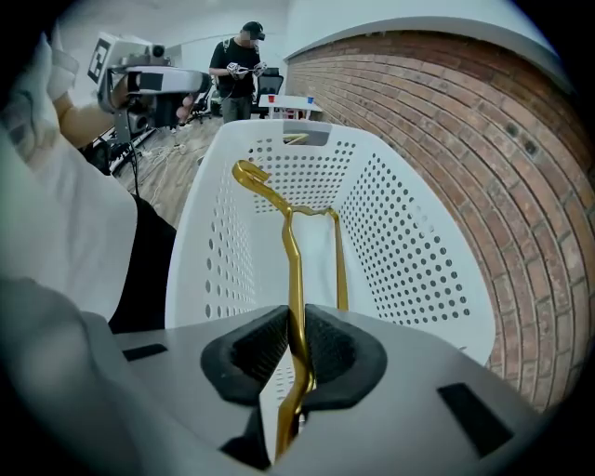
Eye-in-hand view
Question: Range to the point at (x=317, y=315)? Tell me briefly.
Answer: About 86 millimetres.

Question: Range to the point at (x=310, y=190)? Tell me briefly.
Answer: About 293 millimetres.

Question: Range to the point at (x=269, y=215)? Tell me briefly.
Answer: About 329 millimetres.

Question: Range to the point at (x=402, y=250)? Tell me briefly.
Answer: About 184 millimetres.

